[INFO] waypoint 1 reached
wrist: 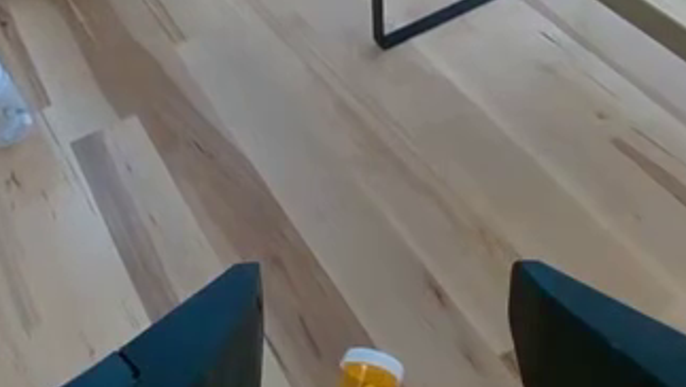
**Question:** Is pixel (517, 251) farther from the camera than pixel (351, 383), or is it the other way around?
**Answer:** pixel (517, 251)

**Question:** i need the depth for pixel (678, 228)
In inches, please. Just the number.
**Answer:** 14.1

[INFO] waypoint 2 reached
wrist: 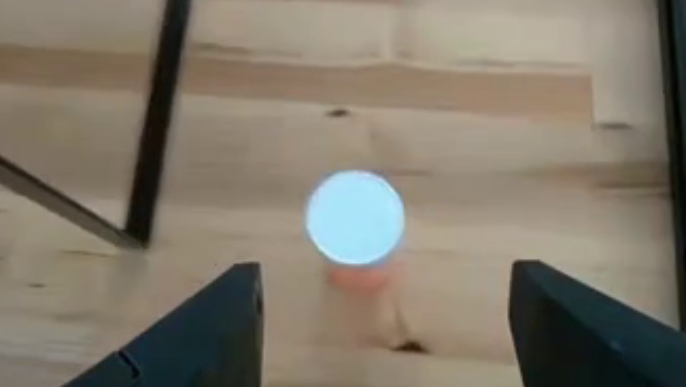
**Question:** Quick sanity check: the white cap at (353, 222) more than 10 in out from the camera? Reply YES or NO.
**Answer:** NO

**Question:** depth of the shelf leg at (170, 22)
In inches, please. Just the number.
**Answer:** 10.9

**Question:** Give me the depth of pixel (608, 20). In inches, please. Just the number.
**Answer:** 10.7

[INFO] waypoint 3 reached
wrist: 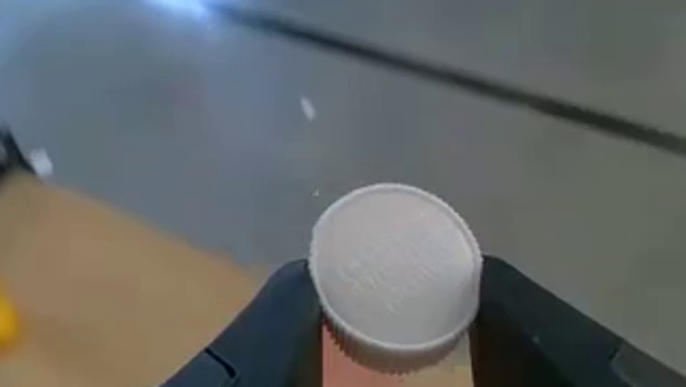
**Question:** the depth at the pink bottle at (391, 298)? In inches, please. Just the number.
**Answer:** 3.7

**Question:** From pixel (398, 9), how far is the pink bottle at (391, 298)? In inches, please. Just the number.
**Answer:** 87.0

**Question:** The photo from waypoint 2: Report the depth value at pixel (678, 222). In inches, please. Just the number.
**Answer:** 9.5

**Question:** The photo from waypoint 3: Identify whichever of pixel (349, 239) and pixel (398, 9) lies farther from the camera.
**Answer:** pixel (398, 9)

